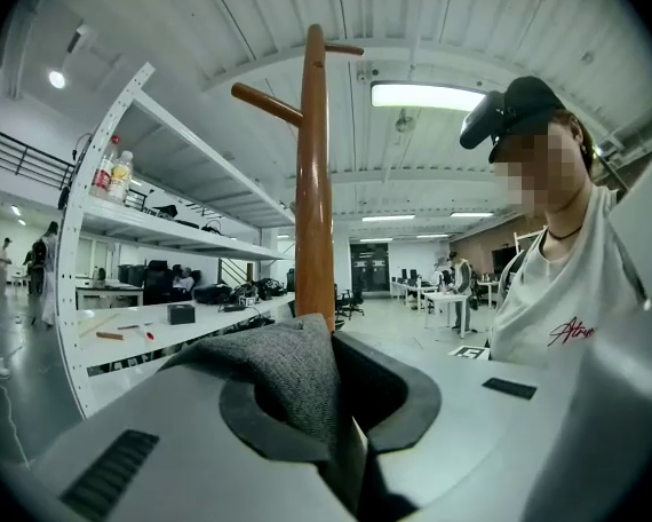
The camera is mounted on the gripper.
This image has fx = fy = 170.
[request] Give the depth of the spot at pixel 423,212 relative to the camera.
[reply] Approximately 4.20 m
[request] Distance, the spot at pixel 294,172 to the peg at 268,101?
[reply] Approximately 2.80 m
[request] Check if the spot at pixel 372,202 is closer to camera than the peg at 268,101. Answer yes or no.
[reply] No
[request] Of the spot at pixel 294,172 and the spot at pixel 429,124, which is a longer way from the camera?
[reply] The spot at pixel 294,172
